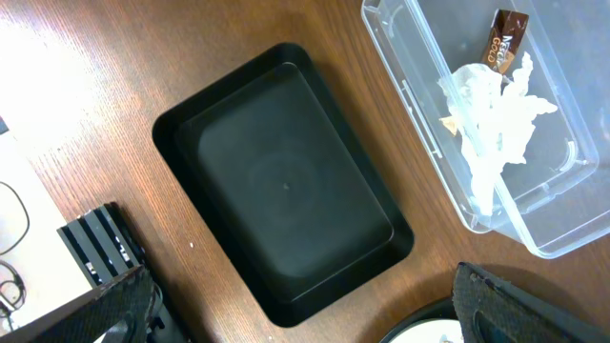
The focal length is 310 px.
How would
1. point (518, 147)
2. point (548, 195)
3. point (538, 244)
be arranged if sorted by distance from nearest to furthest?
point (538, 244) → point (518, 147) → point (548, 195)

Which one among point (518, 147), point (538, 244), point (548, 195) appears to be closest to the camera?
point (538, 244)

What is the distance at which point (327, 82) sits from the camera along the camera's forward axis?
368 mm

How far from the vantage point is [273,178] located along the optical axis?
1.207 feet

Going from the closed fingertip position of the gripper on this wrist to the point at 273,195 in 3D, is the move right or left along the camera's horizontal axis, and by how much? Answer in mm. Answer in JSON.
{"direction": "left", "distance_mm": 39}

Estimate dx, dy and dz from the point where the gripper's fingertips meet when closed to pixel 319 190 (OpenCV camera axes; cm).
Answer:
(1.7, -1.3, 27.7)

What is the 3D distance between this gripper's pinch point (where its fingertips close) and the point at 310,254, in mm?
289

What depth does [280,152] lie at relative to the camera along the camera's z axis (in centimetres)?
36.7

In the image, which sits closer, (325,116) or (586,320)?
(325,116)

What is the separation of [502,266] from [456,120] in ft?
0.68

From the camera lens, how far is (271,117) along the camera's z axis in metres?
0.36

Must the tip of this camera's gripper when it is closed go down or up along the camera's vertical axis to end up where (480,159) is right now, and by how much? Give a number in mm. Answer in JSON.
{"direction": "up", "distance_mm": 46}

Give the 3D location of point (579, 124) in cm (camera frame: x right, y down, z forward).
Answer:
(34.0, -6.0, 38.0)

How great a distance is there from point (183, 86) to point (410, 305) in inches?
15.13

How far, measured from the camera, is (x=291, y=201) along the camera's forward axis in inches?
14.61

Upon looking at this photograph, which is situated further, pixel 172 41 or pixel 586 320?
pixel 586 320

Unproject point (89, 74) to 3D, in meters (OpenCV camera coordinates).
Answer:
(-0.248, -0.112, 0.350)

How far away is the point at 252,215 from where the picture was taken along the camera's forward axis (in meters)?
0.37

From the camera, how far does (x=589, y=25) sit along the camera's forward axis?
326 mm

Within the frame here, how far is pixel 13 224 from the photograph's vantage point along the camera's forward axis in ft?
3.31

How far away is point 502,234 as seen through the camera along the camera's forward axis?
391mm

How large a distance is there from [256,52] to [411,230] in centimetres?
27.2

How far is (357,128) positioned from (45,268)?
119.4cm

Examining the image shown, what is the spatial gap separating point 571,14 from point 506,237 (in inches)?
10.51

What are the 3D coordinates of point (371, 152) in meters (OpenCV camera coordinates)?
(0.078, -0.024, 0.376)

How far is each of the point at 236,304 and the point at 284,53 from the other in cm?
30.1

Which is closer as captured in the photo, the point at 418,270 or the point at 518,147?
the point at 518,147
